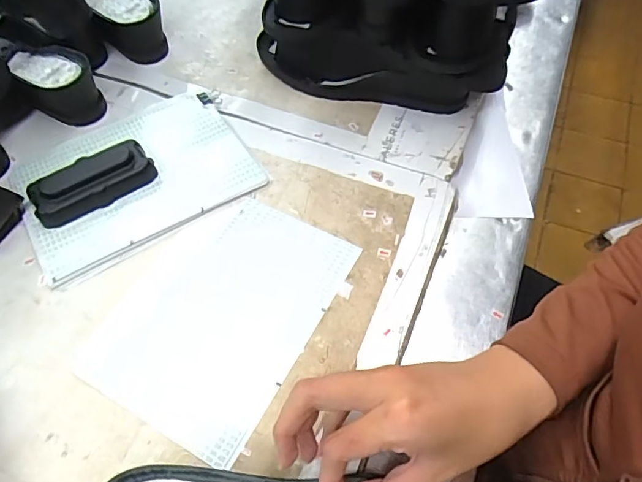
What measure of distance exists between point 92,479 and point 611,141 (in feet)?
5.521

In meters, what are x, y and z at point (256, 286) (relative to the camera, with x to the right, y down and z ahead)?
(-0.054, 0.039, 0.405)

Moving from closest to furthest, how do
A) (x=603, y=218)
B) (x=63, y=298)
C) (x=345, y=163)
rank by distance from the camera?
(x=63, y=298)
(x=345, y=163)
(x=603, y=218)

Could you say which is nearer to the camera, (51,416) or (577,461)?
(577,461)

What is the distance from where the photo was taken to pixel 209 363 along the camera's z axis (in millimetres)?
371

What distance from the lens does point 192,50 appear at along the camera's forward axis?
1.899 ft

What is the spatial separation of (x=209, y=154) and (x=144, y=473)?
29.8 centimetres

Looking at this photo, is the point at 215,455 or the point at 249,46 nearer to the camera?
the point at 215,455

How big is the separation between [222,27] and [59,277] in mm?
370

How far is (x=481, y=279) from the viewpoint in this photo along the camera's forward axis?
427 millimetres

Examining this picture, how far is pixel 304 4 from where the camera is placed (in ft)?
1.539

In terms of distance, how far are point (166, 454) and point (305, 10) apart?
414 millimetres

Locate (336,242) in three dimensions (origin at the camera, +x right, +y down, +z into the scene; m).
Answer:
(0.014, 0.001, 0.423)

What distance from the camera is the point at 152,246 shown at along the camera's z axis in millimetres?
423

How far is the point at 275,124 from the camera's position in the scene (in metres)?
0.507

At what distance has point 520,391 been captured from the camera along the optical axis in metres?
0.290

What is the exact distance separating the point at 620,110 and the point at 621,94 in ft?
0.250

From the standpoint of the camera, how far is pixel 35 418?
1.144 ft

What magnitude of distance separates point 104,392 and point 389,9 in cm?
39.3

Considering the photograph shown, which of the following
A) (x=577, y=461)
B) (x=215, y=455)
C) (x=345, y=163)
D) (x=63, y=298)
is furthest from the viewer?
(x=345, y=163)

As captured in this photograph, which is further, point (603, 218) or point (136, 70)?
point (603, 218)

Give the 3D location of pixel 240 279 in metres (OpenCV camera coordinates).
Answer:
(-0.069, 0.033, 0.409)

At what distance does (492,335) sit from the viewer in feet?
1.316
